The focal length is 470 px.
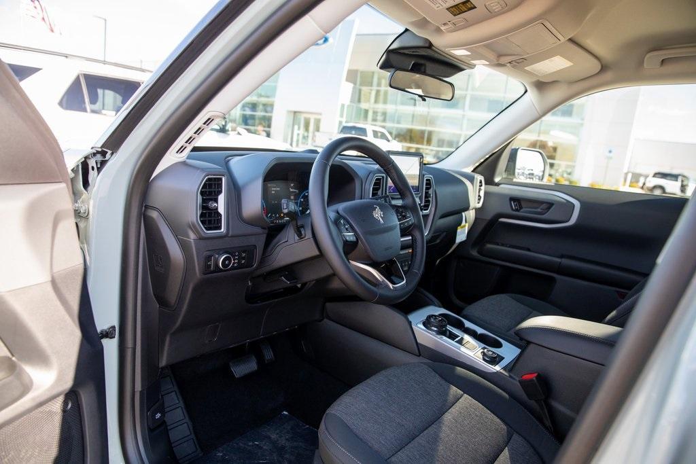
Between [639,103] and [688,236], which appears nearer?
[688,236]

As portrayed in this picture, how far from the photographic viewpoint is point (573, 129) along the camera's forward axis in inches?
156

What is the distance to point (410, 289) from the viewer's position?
65.9 inches

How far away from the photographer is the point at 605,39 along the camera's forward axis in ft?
7.04

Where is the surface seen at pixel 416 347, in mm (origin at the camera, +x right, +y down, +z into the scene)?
(299, 500, 2039)

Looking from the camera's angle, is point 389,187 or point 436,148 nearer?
point 389,187

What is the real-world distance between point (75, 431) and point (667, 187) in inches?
126

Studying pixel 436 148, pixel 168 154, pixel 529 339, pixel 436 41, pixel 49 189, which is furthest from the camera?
pixel 436 148

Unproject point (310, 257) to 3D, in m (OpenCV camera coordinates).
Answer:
(-0.13, 0.09, 1.61)

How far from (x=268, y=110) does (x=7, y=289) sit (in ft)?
12.2

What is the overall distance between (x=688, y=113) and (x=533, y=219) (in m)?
1.01

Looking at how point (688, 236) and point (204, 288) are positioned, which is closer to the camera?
point (688, 236)

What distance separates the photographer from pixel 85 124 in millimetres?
6793

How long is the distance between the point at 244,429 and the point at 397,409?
1.02 m

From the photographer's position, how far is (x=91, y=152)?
133 cm

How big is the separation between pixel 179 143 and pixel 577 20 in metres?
1.60

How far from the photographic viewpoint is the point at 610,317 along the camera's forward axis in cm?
181

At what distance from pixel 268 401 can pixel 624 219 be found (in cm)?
229

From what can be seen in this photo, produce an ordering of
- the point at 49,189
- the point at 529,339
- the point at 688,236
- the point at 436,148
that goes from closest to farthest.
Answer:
the point at 688,236, the point at 49,189, the point at 529,339, the point at 436,148

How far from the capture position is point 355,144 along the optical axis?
5.39 ft

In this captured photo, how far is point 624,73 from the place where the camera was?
98.9 inches

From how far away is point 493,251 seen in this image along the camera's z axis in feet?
10.6

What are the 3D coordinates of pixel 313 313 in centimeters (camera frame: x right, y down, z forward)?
(-17, 41, 235)
